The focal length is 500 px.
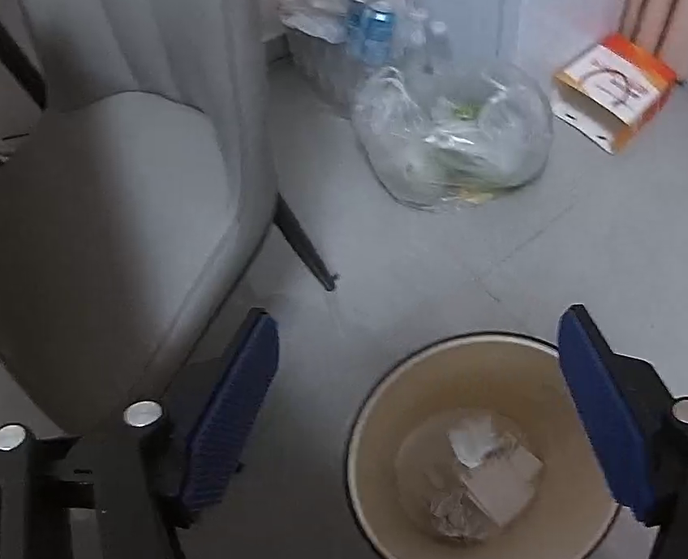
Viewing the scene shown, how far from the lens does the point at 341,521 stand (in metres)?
0.770

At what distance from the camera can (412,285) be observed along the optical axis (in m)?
0.926

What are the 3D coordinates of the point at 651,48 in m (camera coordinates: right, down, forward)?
(0.757, -0.553, 0.967)

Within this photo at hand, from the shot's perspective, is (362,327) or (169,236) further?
(362,327)

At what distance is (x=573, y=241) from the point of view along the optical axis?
0.908m

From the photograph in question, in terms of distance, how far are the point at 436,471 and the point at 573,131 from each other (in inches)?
32.96

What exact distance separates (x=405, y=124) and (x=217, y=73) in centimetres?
50.8

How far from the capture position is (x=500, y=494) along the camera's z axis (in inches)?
22.20

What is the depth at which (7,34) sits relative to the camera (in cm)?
70.2

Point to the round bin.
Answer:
(371, 446)

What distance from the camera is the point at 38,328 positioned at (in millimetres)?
484

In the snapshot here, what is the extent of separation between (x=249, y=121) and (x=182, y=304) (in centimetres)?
18.8

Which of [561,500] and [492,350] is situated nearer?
[492,350]

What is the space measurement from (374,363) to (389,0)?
670 millimetres

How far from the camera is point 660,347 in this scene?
0.785 metres

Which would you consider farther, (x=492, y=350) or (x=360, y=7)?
(x=360, y=7)

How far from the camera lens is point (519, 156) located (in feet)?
2.658

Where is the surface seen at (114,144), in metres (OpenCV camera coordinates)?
(-0.302, -0.160, 0.584)
